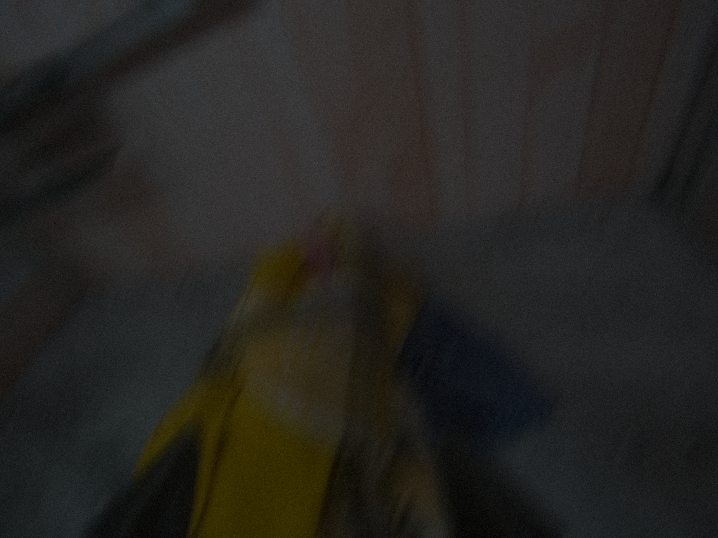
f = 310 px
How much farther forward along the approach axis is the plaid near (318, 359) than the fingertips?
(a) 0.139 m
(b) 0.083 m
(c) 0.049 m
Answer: b
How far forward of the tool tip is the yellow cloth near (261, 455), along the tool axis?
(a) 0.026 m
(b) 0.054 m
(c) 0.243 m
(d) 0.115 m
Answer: b
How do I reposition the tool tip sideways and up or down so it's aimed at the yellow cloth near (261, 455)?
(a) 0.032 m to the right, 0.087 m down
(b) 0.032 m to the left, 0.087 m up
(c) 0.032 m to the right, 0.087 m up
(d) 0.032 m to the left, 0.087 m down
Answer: d
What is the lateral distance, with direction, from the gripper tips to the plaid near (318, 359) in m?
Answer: 0.001 m to the right.
